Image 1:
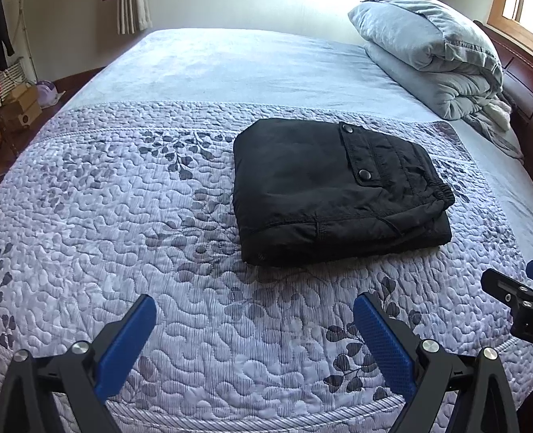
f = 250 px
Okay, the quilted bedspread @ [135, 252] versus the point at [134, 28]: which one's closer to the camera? The quilted bedspread @ [135, 252].
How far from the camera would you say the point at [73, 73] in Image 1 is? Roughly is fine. Roughly 62 in.
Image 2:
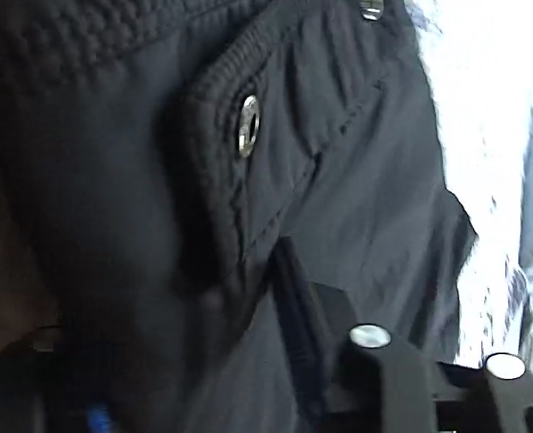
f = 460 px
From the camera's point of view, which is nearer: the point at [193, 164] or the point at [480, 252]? The point at [193, 164].
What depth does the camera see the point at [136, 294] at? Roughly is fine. Roughly 4 in.
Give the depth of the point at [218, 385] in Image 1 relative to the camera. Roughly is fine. Roughly 8 in.
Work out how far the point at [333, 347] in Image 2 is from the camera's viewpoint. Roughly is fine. Roughly 3 in.
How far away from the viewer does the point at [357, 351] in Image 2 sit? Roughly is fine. Roughly 3 in.
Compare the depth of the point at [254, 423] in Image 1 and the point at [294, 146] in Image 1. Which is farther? The point at [294, 146] in Image 1.
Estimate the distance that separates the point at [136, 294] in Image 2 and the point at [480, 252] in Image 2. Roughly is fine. Roughly 30 in.
